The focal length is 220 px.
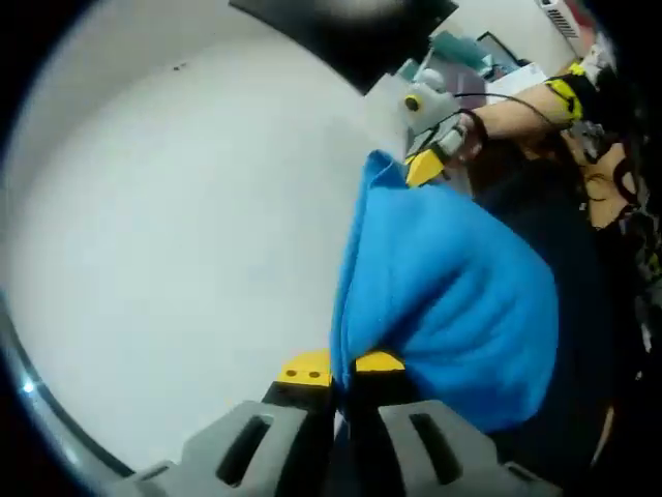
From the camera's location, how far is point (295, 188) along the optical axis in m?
0.788

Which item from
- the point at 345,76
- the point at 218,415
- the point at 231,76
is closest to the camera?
the point at 345,76

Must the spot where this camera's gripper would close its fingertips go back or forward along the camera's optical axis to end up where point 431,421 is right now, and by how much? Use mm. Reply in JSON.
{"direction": "back", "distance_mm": 81}

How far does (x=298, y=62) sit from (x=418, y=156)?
1.678m

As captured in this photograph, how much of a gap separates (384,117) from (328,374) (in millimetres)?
1657

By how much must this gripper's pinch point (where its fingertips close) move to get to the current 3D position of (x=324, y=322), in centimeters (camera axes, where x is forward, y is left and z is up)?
(53.4, 3.4, -17.7)

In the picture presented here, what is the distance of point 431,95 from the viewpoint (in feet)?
0.697

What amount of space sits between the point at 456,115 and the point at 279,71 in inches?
54.46

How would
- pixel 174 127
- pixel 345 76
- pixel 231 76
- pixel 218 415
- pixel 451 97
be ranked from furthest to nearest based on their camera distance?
pixel 231 76 > pixel 174 127 > pixel 218 415 > pixel 345 76 > pixel 451 97

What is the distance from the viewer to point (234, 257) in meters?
0.600

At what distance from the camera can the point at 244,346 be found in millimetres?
525

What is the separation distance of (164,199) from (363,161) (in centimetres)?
90.9

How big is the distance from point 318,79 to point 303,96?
363 mm

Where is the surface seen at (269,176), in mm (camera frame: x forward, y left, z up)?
(752, 246, 268)

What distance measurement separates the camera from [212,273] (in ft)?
1.812

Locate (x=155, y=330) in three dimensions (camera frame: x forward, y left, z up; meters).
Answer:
(0.414, 0.491, -0.221)

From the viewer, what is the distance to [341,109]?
1149mm

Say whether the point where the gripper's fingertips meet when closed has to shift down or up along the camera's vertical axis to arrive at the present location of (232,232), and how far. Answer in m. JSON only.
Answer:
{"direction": "up", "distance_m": 0.102}

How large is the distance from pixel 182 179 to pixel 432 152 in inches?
29.38

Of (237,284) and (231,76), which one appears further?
(231,76)

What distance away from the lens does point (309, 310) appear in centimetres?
65.3

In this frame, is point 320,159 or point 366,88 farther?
point 320,159

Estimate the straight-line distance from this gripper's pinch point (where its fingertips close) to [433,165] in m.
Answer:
0.190

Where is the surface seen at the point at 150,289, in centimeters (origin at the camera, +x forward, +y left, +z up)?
(44.3, 52.0, -11.2)

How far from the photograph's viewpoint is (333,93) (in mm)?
1191

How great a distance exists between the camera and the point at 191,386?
40.8cm
